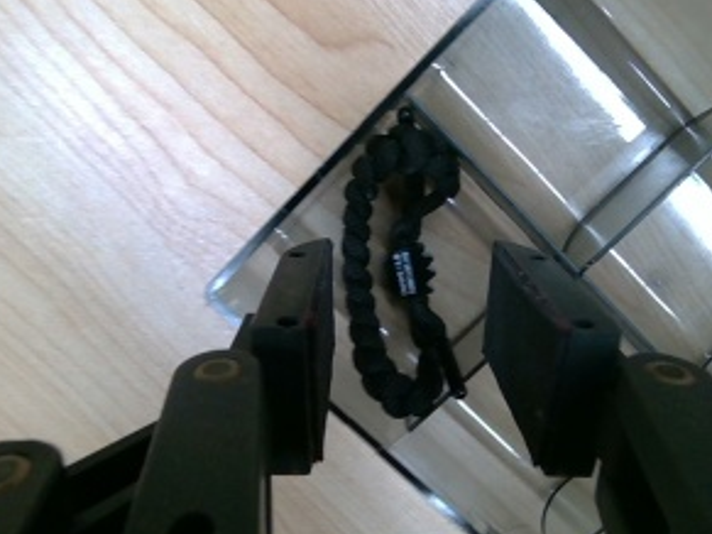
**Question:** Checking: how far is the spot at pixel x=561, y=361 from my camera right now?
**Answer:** About 7.4cm from the camera.

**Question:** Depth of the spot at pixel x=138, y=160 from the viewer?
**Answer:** That's 15.3cm.

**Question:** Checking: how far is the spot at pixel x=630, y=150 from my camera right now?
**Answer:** Somewhere near 14.5cm.

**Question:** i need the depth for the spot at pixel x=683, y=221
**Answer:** Approximately 14.8cm.

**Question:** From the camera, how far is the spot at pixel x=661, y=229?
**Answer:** Roughly 14.9cm from the viewpoint.

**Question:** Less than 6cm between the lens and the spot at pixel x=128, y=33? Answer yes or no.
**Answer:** No.

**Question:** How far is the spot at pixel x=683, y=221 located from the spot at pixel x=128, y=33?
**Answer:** About 16.4cm.

